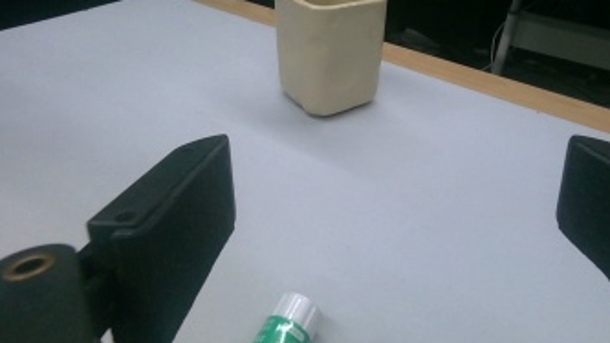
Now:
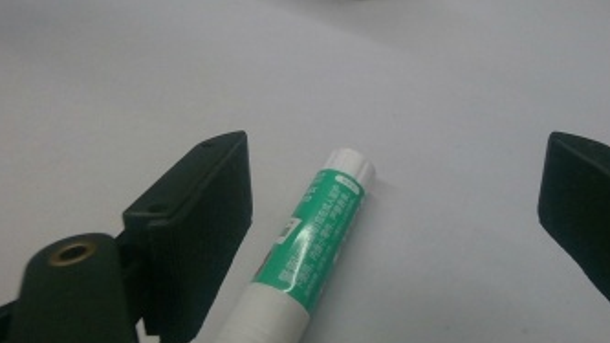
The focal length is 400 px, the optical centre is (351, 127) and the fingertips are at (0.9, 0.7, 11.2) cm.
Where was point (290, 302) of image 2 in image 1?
out of view
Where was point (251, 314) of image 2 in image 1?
out of view
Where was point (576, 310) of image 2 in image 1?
out of view
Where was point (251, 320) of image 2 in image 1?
out of view
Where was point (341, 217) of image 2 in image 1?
out of view
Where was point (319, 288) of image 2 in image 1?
out of view
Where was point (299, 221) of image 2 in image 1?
out of view
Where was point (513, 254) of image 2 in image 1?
out of view
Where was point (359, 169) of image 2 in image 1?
[306, 315]
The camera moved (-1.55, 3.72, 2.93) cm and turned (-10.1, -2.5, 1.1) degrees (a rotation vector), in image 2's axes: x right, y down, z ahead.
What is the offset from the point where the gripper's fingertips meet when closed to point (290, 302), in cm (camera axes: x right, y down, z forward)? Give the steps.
In image 1: out of view, so can't triangulate
Depth: about 13.4 cm
Right of the camera = (x - centre x) * depth / focal length = (290 - 351) * 13.4 / 400 = -2.0 cm
Down from the camera = (y - centre y) * depth / focal length = (302 - 127) * 13.4 / 400 = 5.9 cm
From the fingertips = (right, down, depth) - fingertips = (-2.0, 5.9, 13.4) - (0.9, 0.7, 11.2) = (-2.9, 5.2, 2.2) cm
Is that point where the fingertips would close? no
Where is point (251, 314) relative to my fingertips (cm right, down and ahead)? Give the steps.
In image 1: out of view, so can't triangulate
Depth: about 13.0 cm
Right of the camera = (x - centre x) * depth / focal length = (251 - 351) * 13.0 / 400 = -3.2 cm
Down from the camera = (y - centre y) * depth / focal length = (314 - 127) * 13.0 / 400 = 6.1 cm
From the fingertips = (right, down, depth) - fingertips = (-3.2, 6.1, 13.0) - (0.9, 0.7, 11.2) = (-4.1, 5.4, 1.8) cm
Is that point where the fingertips would close? no
